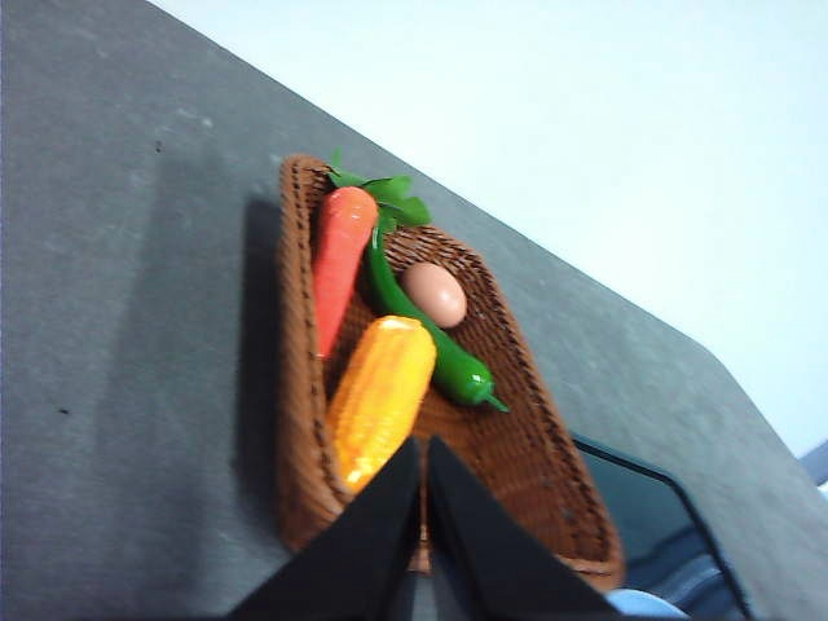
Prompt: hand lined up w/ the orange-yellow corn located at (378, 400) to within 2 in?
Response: No

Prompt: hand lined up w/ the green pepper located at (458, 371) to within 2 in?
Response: No

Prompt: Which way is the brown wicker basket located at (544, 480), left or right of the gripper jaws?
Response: Right

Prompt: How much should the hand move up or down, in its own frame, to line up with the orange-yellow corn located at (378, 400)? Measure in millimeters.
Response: 68 mm down

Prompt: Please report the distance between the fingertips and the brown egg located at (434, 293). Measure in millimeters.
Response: Roughly 323 mm

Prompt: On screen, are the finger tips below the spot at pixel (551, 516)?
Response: No

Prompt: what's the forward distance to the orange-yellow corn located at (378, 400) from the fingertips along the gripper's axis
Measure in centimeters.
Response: Roughly 14.4 cm

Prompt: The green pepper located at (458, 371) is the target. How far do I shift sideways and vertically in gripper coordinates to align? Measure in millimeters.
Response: 22 mm to the right, 103 mm down

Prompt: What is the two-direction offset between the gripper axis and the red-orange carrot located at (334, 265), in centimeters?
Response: 5.6 cm to the left, 3.0 cm down

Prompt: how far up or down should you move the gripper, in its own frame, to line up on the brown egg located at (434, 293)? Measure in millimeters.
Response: 71 mm down

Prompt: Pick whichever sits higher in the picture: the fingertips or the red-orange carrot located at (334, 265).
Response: The red-orange carrot located at (334, 265)

